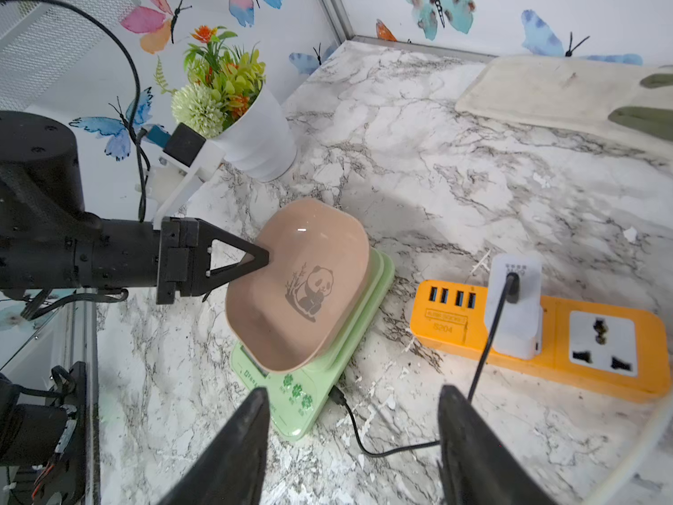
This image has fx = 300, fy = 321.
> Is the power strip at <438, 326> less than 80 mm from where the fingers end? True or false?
False.
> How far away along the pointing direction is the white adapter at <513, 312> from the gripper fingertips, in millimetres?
82
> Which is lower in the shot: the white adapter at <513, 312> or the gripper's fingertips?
The gripper's fingertips.
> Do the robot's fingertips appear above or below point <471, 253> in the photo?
Below.
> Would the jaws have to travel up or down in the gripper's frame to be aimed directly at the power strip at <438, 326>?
down
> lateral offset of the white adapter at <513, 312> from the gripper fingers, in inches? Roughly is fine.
right 4
